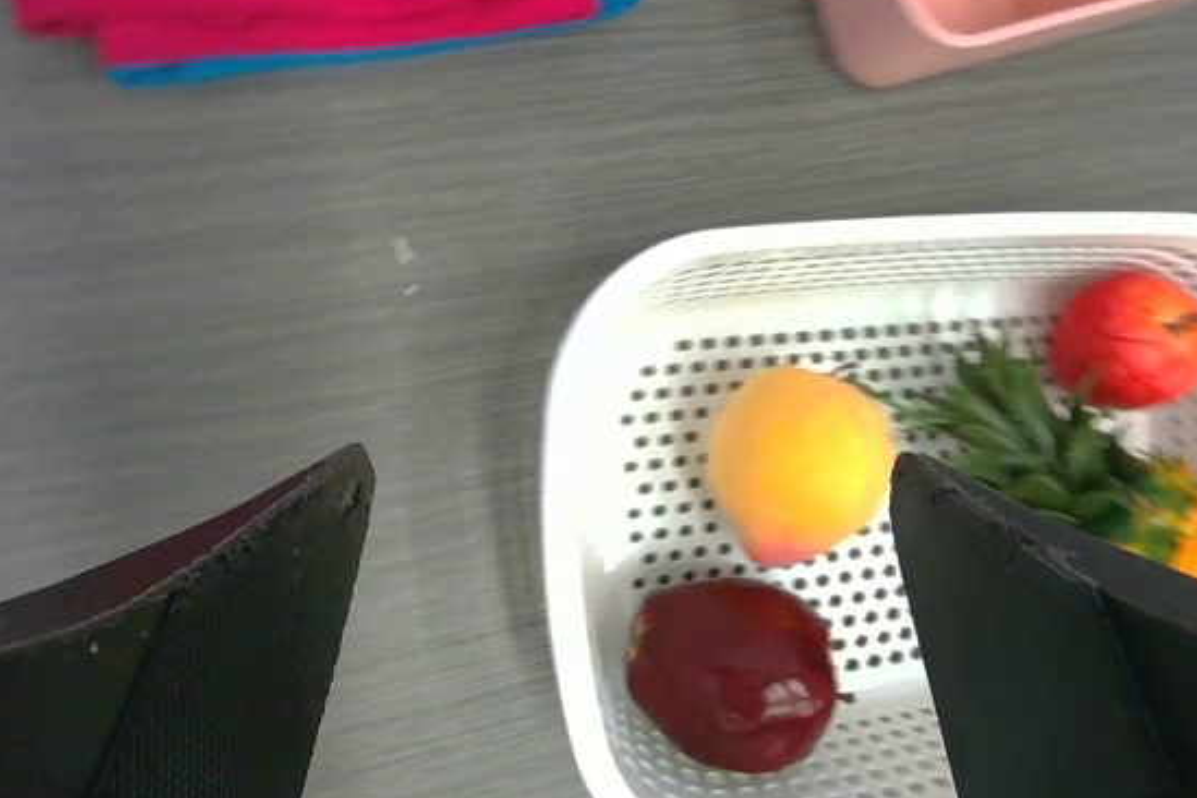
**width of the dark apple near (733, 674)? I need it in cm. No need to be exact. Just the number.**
8

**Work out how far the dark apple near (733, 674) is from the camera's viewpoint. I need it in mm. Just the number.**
326

